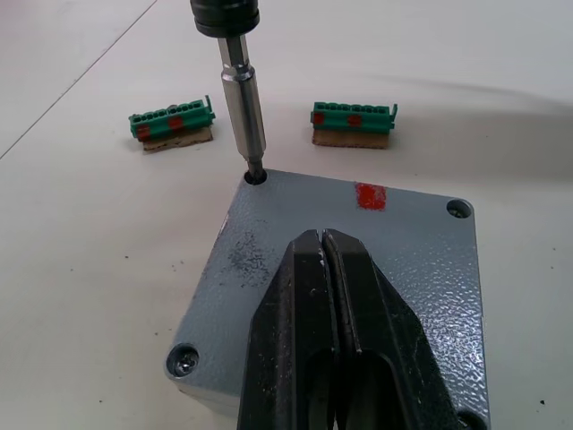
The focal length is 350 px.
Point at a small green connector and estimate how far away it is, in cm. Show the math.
Pixel: (164, 123)
Opposite edges: (130, 131), (211, 110)
Size in pixels = sqrt((211 - 130)**2 + (131 - 110)**2) = 84 px
Physical size ~ 4.7 cm
Distance from the camera = focal length * physical size / size in pixels = 350 * 4.7 / 84 = 19.6 cm
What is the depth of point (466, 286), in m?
0.094
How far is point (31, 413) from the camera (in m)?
0.126
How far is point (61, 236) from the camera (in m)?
0.171
